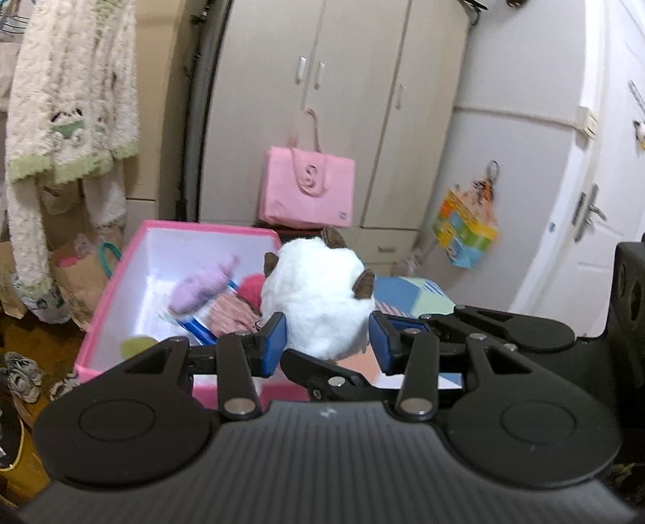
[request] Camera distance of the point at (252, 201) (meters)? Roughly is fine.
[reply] 1.10
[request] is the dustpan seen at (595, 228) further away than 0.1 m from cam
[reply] no dustpan visible
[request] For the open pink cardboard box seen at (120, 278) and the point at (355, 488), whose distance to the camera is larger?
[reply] open pink cardboard box seen at (120, 278)
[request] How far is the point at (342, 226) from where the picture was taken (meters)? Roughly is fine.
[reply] 1.08
